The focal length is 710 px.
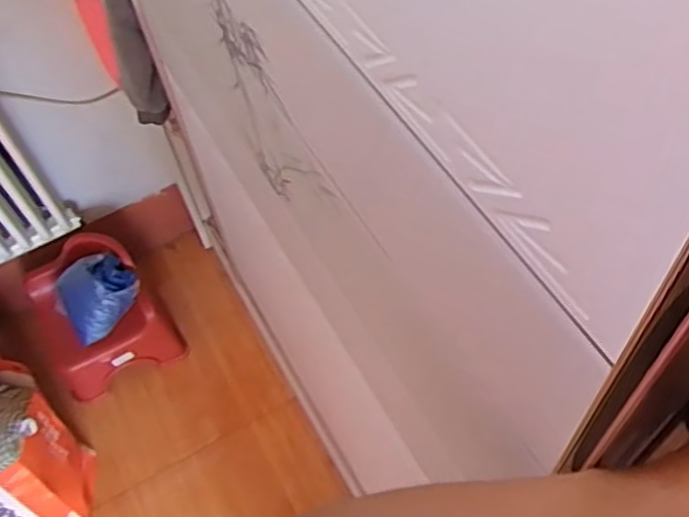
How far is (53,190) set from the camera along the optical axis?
1.689m

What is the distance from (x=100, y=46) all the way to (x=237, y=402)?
83.5cm

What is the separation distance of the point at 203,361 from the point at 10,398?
17.15 inches

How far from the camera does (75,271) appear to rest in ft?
5.211

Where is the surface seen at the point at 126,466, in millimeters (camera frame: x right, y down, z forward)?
(-490, 470, 1605)

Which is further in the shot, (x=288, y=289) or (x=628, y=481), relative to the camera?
(x=288, y=289)

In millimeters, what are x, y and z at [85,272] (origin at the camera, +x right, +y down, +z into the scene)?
(-579, 31, 1589)

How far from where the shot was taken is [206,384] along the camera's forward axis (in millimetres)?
1697

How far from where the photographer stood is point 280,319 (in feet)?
5.468

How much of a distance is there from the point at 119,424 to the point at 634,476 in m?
1.511

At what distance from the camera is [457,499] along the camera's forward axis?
1.222ft

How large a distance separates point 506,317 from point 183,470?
113.7 cm

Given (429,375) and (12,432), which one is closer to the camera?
(429,375)

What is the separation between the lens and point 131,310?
1.616m

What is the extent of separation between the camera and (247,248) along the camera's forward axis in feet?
5.210

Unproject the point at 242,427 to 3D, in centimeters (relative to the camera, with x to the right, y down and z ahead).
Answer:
(-23.7, 39.1, 165.3)

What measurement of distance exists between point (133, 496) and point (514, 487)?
55.68 inches

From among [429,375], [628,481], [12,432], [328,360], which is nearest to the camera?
[628,481]

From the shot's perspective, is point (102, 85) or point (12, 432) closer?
point (12, 432)

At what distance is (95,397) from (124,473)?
193 millimetres

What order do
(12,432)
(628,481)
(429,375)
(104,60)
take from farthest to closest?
(104,60), (12,432), (429,375), (628,481)

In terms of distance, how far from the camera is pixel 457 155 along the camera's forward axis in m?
0.341

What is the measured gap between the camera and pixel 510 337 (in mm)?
710
